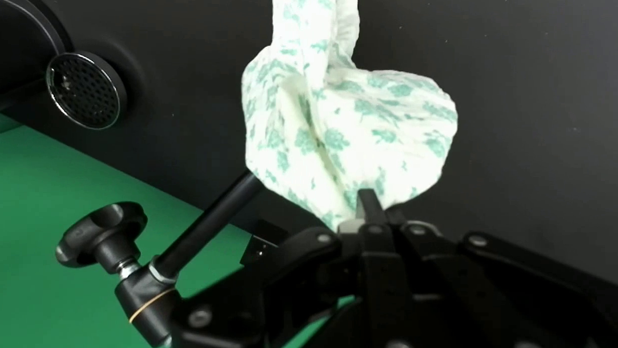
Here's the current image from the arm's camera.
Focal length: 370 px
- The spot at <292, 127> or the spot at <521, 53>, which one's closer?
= spot at <292, 127>
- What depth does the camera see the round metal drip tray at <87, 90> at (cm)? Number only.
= 42.2
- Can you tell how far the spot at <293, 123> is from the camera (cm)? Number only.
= 16.3
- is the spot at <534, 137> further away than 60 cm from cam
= No
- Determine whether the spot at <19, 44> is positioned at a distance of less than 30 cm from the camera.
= No
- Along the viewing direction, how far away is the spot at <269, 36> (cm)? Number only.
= 38.1
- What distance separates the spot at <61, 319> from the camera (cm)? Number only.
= 44.1
